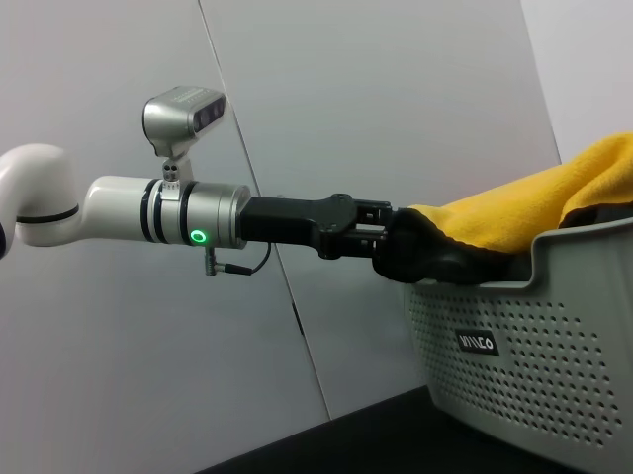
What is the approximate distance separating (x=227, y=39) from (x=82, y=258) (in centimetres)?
28.1

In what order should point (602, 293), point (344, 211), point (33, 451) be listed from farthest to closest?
point (33, 451), point (344, 211), point (602, 293)

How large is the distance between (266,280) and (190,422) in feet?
0.556

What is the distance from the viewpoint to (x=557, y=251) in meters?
0.393

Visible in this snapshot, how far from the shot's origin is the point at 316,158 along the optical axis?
67.9cm

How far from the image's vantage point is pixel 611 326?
369 mm

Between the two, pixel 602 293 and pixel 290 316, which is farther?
pixel 290 316

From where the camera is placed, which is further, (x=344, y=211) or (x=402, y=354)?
(x=402, y=354)

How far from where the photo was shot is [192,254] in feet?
2.110

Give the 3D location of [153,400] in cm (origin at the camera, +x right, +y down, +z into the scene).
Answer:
(-17.8, 17.1, 63.4)

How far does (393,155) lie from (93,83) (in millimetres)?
335

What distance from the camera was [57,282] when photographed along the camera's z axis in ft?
2.014

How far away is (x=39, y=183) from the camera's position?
436 millimetres

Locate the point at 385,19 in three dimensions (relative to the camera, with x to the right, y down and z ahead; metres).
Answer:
(0.072, -0.255, 0.699)

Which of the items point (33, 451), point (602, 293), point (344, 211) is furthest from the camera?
point (33, 451)

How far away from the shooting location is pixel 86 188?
63.0 centimetres

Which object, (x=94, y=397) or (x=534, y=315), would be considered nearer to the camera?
(x=534, y=315)

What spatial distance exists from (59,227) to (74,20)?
11.09 inches

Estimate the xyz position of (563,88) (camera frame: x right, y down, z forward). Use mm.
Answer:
(289, -182, 730)

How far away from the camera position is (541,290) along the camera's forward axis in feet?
1.355

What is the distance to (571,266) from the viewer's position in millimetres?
386

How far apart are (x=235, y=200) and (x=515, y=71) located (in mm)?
441

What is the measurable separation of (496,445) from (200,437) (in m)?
0.306
